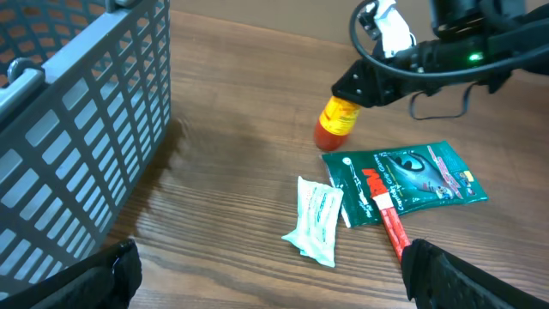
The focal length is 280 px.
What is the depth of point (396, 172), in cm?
50.5
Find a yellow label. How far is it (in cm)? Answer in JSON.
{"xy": [341, 111], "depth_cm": 44.5}
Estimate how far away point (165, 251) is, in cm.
37.5
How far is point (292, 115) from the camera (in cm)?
56.4
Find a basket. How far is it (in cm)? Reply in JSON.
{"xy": [84, 47], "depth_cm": 18.7}
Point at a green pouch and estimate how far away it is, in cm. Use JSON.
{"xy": [430, 180], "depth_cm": 50.7}
